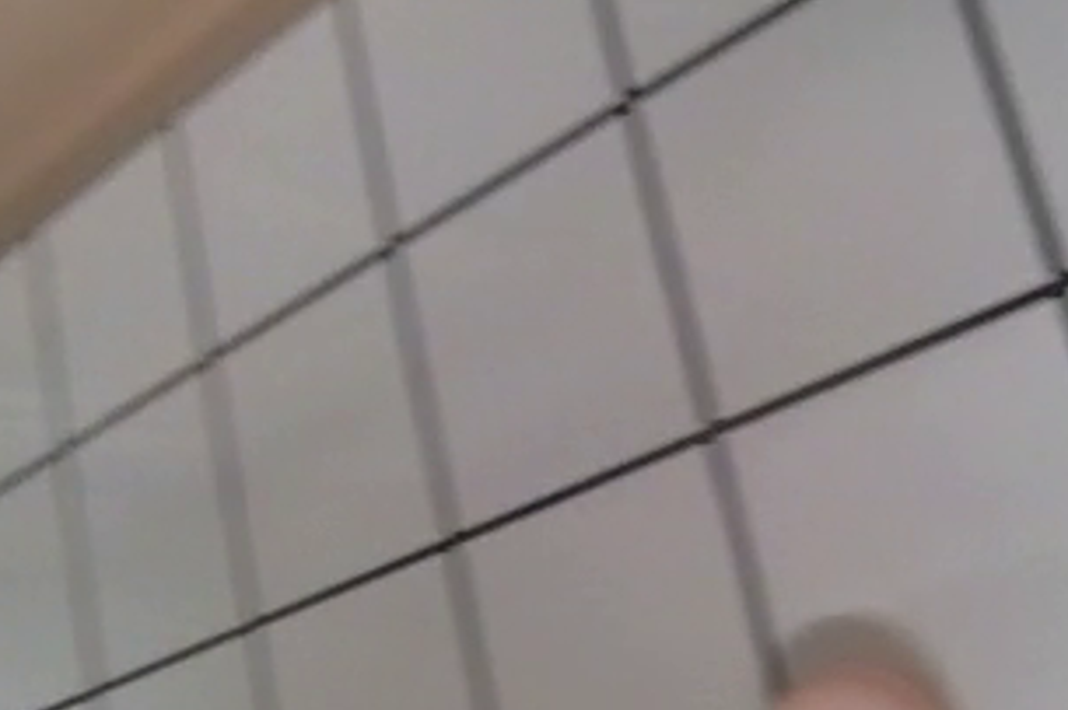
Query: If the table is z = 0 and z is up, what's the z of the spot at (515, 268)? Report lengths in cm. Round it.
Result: Around 0 cm
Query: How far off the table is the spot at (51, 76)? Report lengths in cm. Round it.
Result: Around 2 cm
